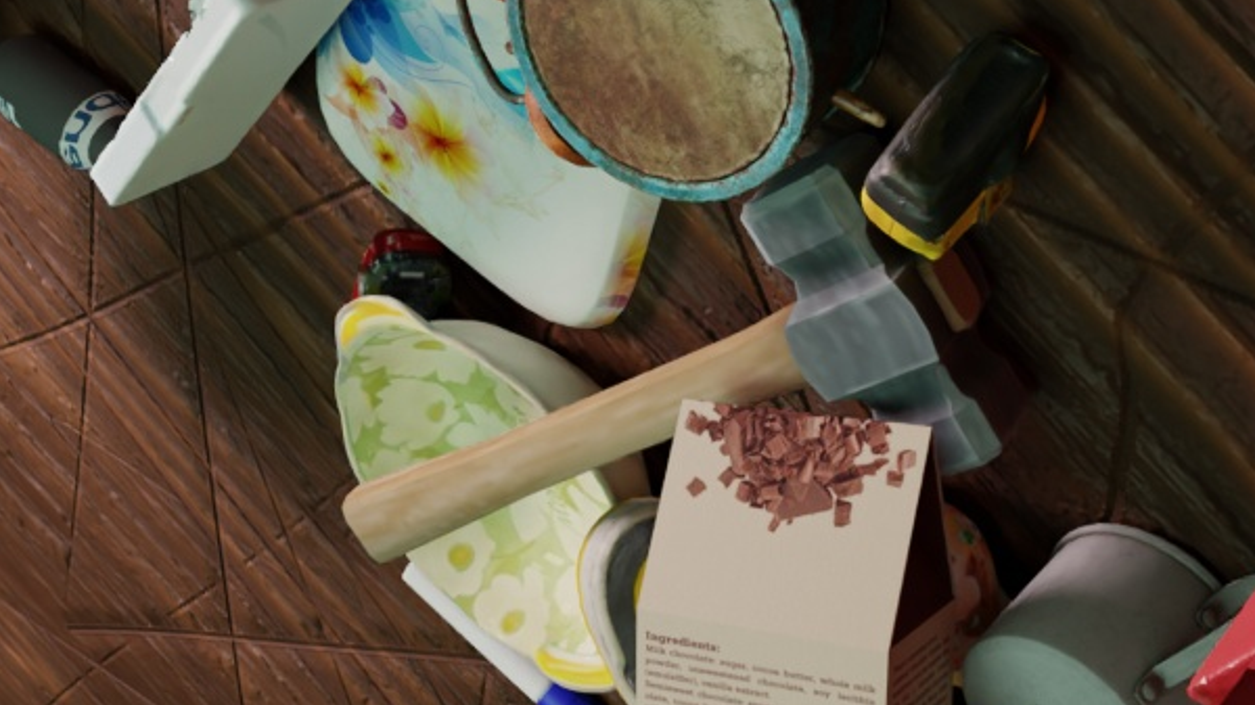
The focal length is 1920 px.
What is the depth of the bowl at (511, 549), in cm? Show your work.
Endpoints: (345, 305), (608, 693)
Physical size: about 21.9 cm
Apparent size = sqrt((608 - 345)^2 + (693 - 305)^2) = 469 px
Distance = focal length * physical size / apparent size = 1920 * 21.9 / 469 = 89.7 cm
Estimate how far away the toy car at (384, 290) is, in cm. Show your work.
Endpoints: (436, 240), (335, 356)
Physical size: about 7.2 cm
Apparent size = sqrt((436 - 335)^2 + (356 - 240)^2) = 154 px
Distance = focal length * physical size / apparent size = 1920 * 7.2 / 154 = 89.8 cm
